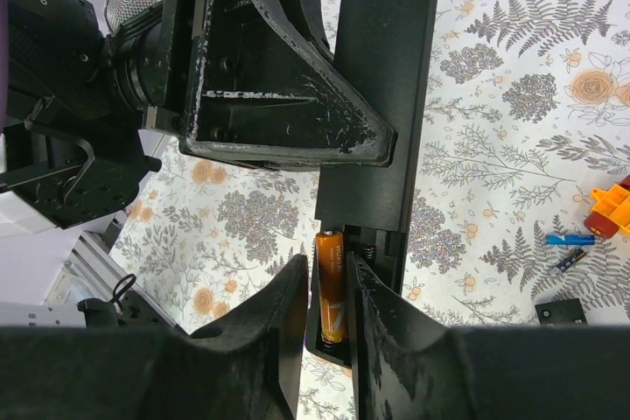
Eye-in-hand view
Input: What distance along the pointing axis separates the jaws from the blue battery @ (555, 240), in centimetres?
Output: 14.4 centimetres.
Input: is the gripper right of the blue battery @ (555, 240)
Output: No.
